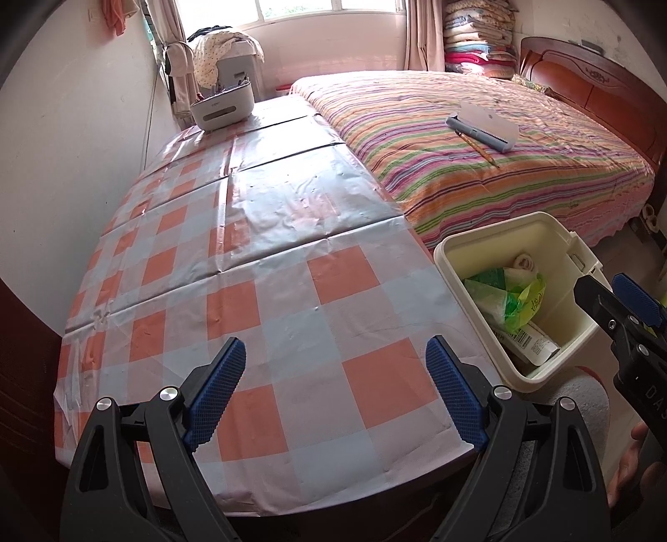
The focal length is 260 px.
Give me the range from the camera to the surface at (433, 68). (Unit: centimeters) Around 187.1 cm.
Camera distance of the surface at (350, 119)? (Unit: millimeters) The surface at (350, 119) sits about 560 mm away.
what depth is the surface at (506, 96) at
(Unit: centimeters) It's about 78.2 cm away.
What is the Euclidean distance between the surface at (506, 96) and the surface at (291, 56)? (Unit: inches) I'd say 83.1 in.
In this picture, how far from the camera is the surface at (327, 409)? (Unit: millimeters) Around 167 mm.
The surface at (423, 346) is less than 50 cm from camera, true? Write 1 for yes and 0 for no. 1
